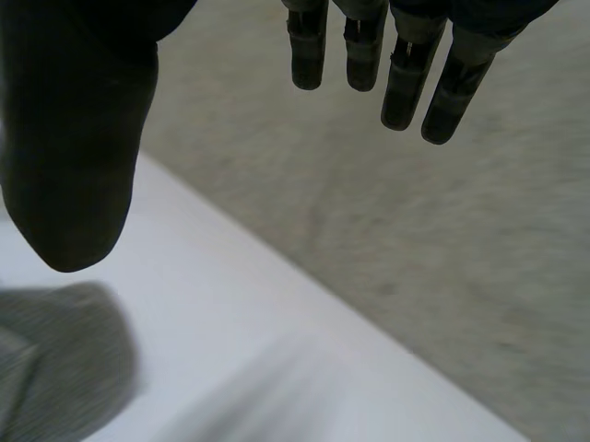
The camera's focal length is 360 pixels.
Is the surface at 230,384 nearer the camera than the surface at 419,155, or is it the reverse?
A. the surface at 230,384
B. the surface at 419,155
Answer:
A.
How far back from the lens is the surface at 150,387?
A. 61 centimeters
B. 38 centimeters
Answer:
B.
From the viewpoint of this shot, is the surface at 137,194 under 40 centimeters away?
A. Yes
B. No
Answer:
B.
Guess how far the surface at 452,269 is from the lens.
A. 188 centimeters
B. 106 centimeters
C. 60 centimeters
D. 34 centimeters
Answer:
C.
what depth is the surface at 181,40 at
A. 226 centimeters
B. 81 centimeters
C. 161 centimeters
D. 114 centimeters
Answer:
B.
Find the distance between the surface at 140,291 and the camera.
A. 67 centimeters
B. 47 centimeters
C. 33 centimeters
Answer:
B.
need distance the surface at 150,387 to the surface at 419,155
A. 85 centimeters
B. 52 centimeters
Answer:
B.
